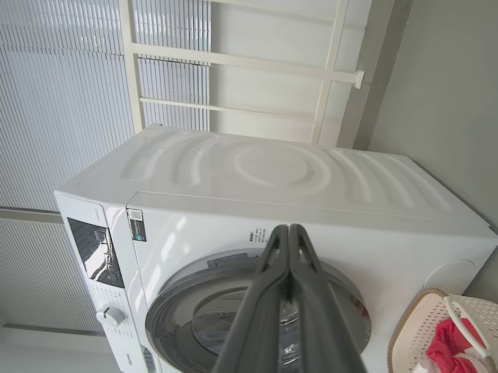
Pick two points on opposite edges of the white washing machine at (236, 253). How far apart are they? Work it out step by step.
Actual size ≈ 83.1 cm
Opposite edges: (76, 253), (490, 253)
Size in pixels = 490 - 76 = 414 px
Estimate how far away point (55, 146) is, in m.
1.420
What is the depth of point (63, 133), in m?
1.386
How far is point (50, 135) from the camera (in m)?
1.390
